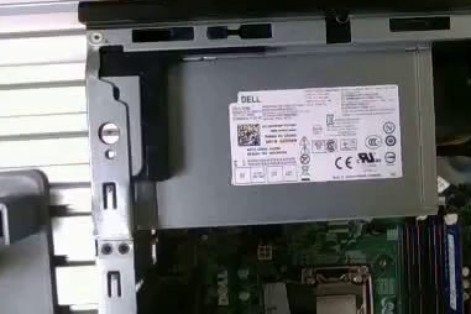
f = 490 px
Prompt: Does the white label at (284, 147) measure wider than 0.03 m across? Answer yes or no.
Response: Yes

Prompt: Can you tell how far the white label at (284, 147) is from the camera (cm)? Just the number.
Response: 22.3

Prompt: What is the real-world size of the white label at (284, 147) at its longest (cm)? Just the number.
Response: 7.9

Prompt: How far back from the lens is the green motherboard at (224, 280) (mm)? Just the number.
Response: 367

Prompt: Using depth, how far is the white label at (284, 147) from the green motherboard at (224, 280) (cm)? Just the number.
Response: 17.8

